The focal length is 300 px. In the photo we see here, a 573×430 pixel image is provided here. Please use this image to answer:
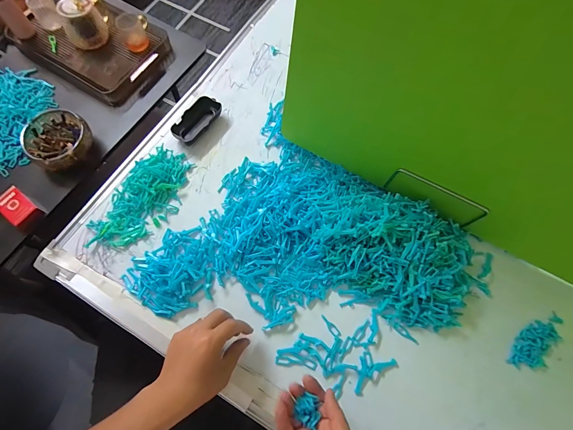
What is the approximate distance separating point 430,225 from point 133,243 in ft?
1.58

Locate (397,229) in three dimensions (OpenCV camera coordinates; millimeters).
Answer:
(164, 23, 460)

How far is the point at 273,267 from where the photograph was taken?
1.591 ft

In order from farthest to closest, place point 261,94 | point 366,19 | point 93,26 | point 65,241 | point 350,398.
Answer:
point 93,26
point 261,94
point 366,19
point 65,241
point 350,398

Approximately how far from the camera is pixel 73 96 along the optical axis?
2.389 feet

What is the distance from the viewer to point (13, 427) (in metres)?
0.62

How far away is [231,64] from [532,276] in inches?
27.10

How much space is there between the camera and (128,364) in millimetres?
534

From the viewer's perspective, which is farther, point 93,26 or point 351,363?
point 93,26

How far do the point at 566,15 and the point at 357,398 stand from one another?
25.40 inches

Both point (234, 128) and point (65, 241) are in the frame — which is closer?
point (65, 241)

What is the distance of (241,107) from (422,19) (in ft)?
1.16

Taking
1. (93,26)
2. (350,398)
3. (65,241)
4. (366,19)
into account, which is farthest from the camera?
(93,26)

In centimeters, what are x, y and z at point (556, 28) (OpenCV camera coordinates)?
(40.6, -28.0, 50.5)

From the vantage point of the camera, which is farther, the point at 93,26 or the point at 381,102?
the point at 93,26

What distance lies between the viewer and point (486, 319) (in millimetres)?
492

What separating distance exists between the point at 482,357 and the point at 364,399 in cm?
19.0

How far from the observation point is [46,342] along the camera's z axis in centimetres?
69.2

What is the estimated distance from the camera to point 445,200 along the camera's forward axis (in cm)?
52.1

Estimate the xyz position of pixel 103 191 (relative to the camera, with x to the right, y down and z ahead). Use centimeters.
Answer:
(-33.3, -4.2, 51.9)

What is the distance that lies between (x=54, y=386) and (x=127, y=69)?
0.81m

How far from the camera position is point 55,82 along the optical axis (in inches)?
29.24

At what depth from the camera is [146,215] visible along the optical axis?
51.0 cm
